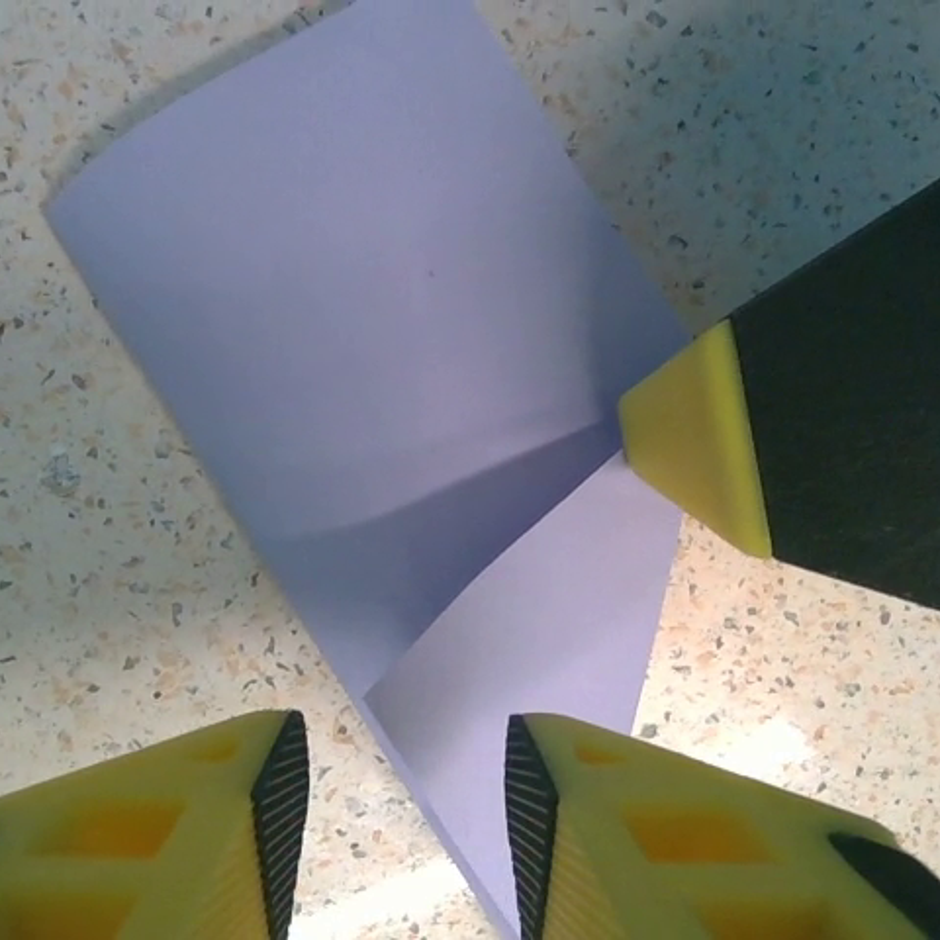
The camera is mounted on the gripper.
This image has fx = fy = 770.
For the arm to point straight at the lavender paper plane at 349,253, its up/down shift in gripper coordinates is 39 millimetres up.
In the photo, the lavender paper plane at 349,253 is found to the left of the gripper.
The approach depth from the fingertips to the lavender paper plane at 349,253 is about 100 millimetres.
